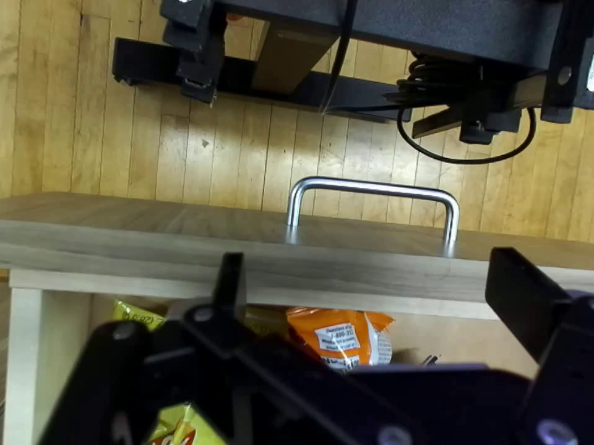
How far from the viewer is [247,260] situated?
0.658ft

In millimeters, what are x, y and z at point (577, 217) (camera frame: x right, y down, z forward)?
(683, -11, 1133)

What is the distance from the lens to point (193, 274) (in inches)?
7.57

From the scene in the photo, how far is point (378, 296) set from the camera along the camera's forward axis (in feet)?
0.706

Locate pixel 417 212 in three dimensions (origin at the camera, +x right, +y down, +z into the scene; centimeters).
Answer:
(28.2, -2.3, 107.7)

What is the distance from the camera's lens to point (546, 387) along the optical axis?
8.3 centimetres

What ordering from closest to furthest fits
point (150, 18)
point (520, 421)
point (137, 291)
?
point (520, 421)
point (137, 291)
point (150, 18)

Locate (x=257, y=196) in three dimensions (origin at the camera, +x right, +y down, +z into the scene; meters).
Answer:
(-0.090, -0.059, 1.009)

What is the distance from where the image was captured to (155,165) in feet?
3.182

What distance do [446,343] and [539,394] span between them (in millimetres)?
262

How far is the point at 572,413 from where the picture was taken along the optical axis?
76mm

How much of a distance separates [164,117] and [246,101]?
0.584ft

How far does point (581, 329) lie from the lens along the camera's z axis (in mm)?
106

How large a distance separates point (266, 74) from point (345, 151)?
1.156 ft

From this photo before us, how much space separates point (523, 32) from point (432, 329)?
198 mm

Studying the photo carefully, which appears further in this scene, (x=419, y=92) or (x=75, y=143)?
(x=75, y=143)

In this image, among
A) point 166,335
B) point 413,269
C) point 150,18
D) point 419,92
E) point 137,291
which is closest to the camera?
point 166,335

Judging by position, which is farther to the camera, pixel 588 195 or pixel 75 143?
pixel 588 195

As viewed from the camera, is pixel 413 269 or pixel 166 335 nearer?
pixel 166 335

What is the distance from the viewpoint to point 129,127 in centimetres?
95.1

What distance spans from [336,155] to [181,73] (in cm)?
75.2

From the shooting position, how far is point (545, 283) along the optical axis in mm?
133

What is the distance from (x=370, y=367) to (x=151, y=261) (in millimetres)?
117
